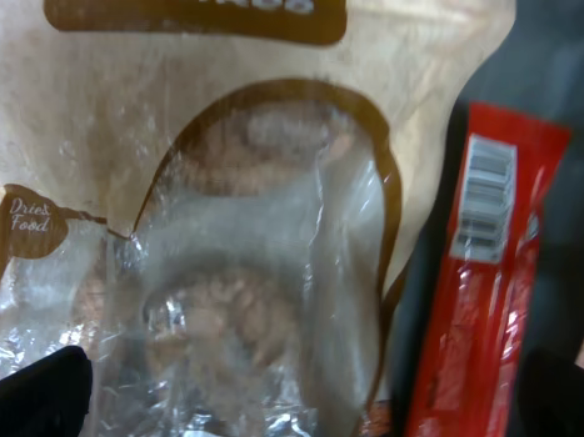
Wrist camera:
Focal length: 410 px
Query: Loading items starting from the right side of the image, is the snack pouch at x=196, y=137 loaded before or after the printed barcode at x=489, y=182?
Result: After
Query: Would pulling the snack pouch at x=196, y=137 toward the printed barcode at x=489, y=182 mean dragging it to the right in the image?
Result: Yes
